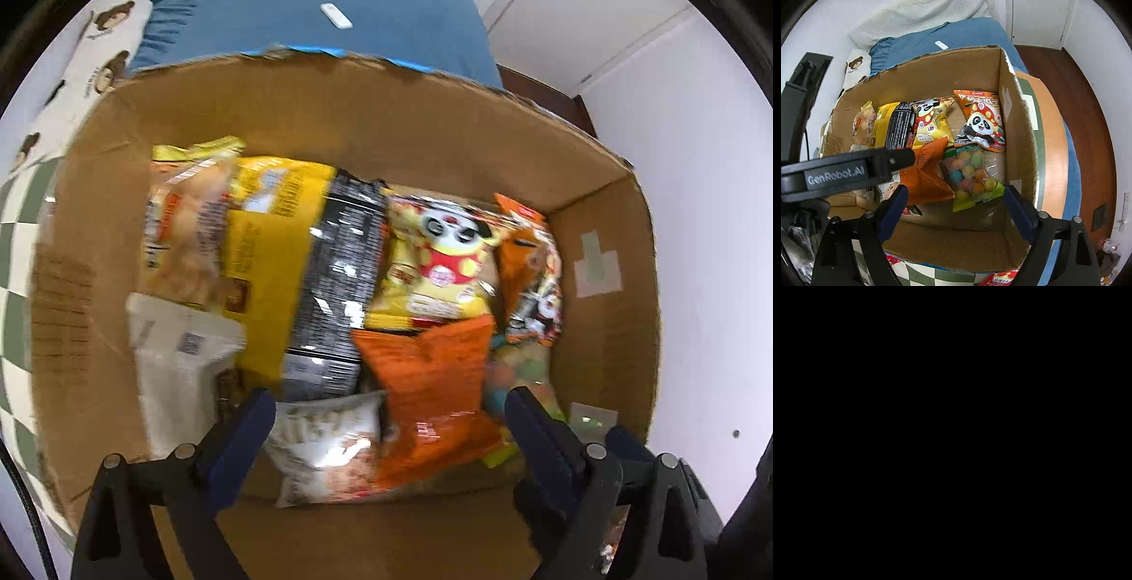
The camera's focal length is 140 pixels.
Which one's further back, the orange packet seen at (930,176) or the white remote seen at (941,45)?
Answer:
The white remote.
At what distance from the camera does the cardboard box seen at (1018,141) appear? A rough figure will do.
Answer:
132 mm.
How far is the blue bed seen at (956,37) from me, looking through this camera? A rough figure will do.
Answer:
797 mm.
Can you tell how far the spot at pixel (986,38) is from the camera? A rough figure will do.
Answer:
734 mm.
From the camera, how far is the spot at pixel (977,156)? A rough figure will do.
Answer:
183 mm.
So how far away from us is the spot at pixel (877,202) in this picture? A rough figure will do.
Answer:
224 mm.
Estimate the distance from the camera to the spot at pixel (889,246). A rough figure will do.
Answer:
106 mm.
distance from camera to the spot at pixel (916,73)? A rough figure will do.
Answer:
189 mm.
